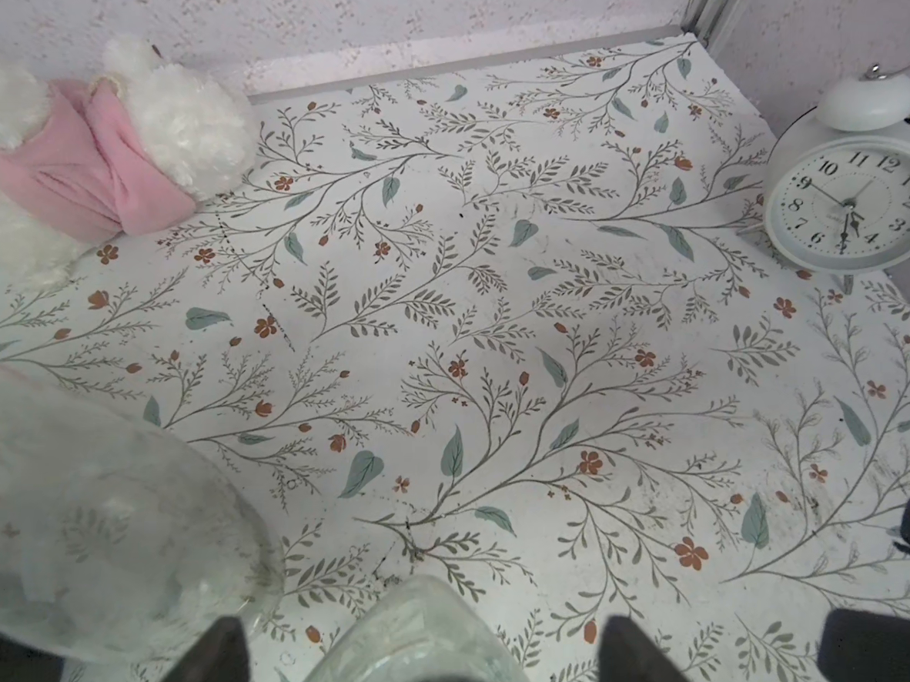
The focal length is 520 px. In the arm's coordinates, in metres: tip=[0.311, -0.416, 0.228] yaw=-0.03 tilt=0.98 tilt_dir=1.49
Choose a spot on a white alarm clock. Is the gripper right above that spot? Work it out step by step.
White alarm clock: at (872, 164)
Where the gripper would land: (402, 653)
Gap right in the image ≈ 0.308 m
Gap up in the image ≈ 0.265 m
Image right, in the arm's axes = (cos(yaw), sin(yaw)) = (cos(-0.03), sin(-0.03)) = (1.000, -0.030)
Image up, in the arm's axes = (-sin(yaw), cos(yaw)) = (0.030, 1.000)
Move = gap right × image right + gap up × image up = 0.308 × (1.000, -0.030) + 0.265 × (0.030, 1.000) = (0.316, 0.256) m
Goal = tip + move = (0.311, -0.416) + (0.316, 0.256) = (0.627, -0.160) m
Distance to move = √(0.316² + 0.256²) = 0.407 m
Lined up (within 0.02 m)? 0.407 ≥ 0.02, so no
